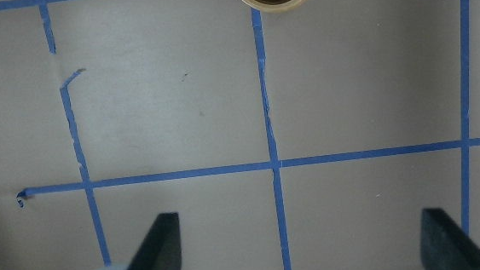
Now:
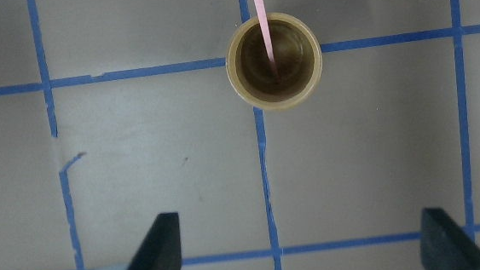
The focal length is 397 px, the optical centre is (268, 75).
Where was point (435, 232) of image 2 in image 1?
on the gripper
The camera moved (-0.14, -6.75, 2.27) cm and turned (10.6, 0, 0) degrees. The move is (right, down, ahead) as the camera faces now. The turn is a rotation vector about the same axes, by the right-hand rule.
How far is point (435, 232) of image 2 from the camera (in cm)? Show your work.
In image 1: it moves with the camera, so can't triangulate
Depth ~ 13.3 cm
